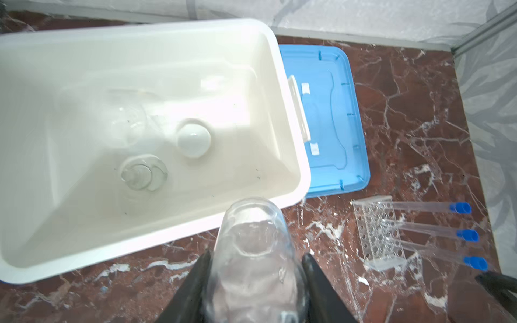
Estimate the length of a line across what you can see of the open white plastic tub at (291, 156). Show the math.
Real size ≈ 24.2 cm
Edges: (140, 25), (156, 245)
Apparent size = sqrt((156 - 140)^2 + (245 - 25)^2) = 221 px
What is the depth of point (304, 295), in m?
0.068
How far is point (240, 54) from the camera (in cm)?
28.3
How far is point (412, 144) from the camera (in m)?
0.475
